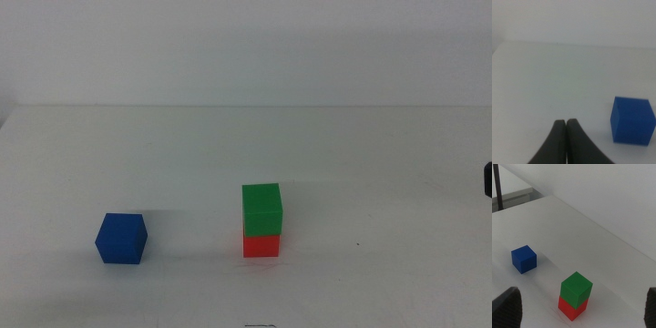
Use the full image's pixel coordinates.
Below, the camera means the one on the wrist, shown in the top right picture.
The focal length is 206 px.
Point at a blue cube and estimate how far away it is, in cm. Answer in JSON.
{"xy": [633, 121], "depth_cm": 28.1}
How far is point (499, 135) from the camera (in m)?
0.311
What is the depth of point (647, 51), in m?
0.585
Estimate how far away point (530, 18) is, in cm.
57.7
